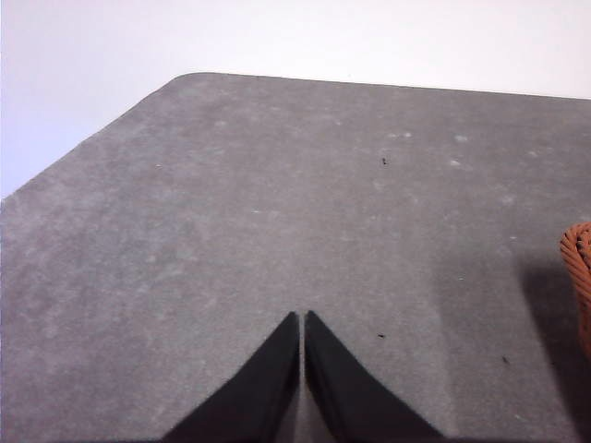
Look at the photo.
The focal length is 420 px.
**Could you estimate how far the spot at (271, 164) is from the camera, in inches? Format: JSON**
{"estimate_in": 18.1}

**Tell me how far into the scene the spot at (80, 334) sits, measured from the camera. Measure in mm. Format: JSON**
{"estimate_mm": 264}

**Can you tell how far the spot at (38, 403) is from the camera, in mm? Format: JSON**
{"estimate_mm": 224}

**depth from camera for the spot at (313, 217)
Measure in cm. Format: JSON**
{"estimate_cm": 38.0}

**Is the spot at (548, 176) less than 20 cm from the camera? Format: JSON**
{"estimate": false}

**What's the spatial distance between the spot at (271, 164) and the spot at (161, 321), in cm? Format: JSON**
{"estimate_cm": 23.2}

